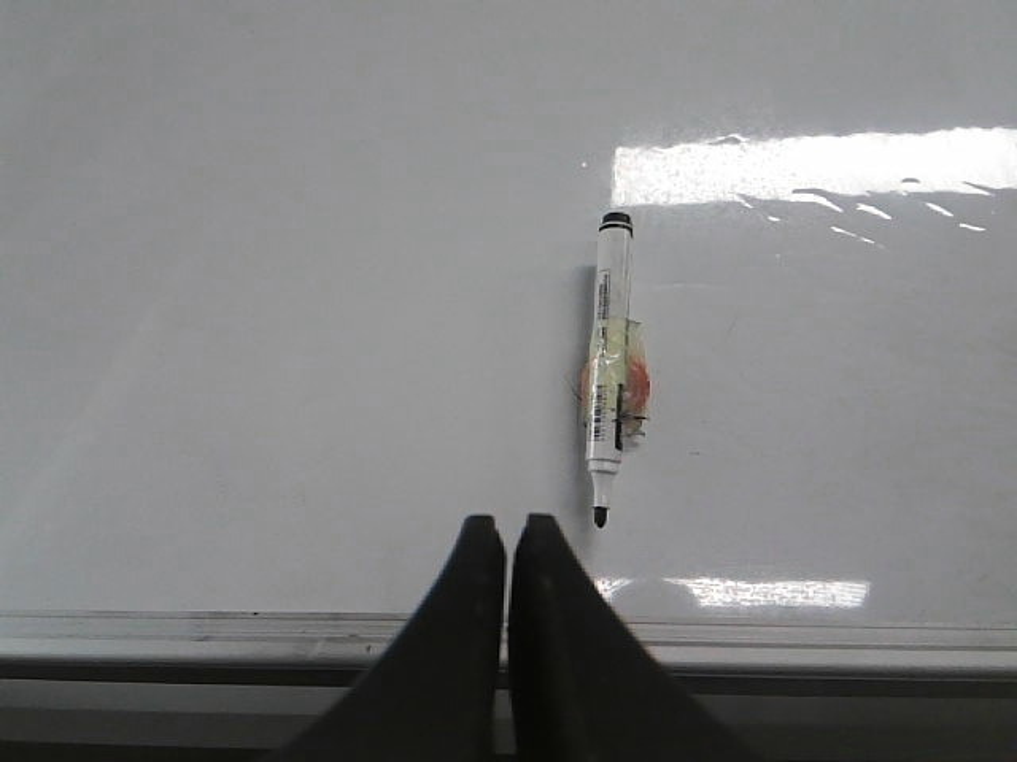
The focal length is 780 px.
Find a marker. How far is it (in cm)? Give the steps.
Location: (609, 342)
Endpoints: (601, 526), (612, 213)
Size in the image = sqrt((612 - 601)^2 + (526 - 213)^2) = 313 px
True size ≈ 13.8 cm
Distance = focal length * true size / size in the image = 780 * 13.8 / 313 = 34.4 cm
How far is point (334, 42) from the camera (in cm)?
42.7
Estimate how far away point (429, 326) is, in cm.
36.2
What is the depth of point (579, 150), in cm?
39.7
